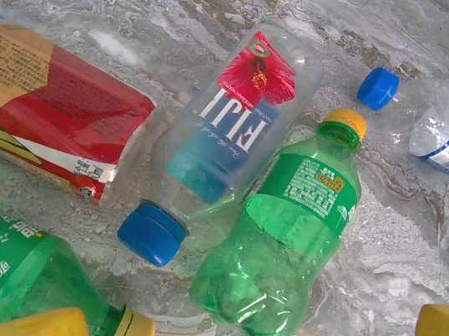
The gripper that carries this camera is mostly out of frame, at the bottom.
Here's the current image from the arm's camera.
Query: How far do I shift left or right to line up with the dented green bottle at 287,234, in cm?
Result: 1.9 cm to the right
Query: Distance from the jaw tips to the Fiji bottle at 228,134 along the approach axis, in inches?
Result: 3.9 in
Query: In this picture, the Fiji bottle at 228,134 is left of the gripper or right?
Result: left
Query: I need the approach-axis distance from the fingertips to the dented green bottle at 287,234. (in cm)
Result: 7.6 cm
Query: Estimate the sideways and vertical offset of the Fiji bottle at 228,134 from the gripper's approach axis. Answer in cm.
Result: 1.1 cm to the left, then 3.0 cm up
